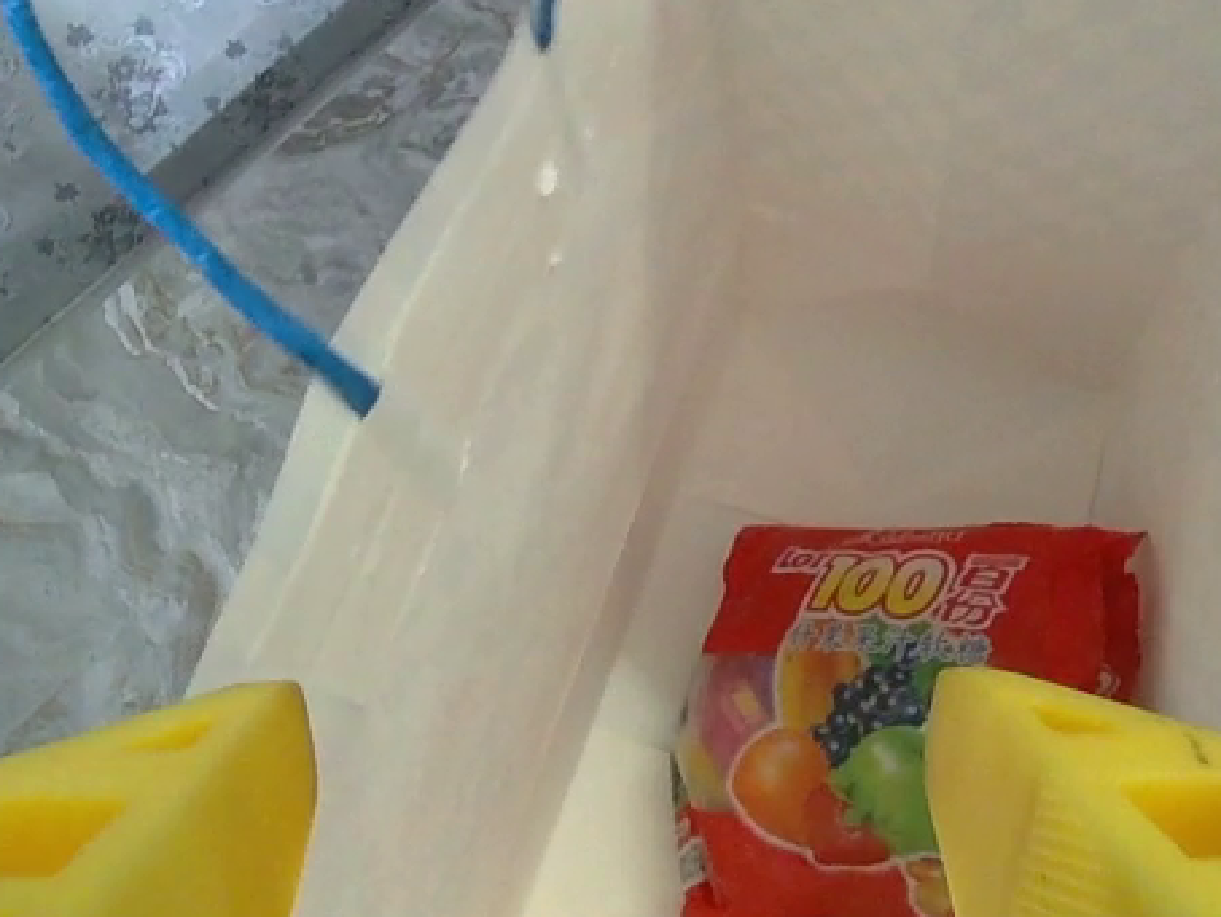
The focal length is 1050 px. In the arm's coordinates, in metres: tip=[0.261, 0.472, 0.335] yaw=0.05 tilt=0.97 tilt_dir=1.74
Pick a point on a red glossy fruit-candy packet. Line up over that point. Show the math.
Red glossy fruit-candy packet: at (805, 832)
Going straight down, the gripper lands at: (776, 865)
Gap right in the picture ≈ 0.009 m
Gap up in the picture ≈ 0.008 m
Picture right, in the arm's axes = (cos(yaw), sin(yaw)) = (cos(0.05), sin(0.05)) = (0.999, 0.050)
Picture up, in the arm's axes = (-sin(yaw), cos(yaw)) = (-0.050, 0.999)
Move = gap right * picture right + gap up * picture up = 0.009 * (0.999, 0.050) + 0.008 * (-0.050, 0.999) = (0.009, 0.008) m
New position = tip + move = (0.261, 0.472) + (0.009, 0.008) = (0.270, 0.480) m
Distance to move = sqrt(0.009^2 + 0.008^2) = 0.012 m
Lined up already (within 0.02 m)? 0.012 < 0.02, so yes
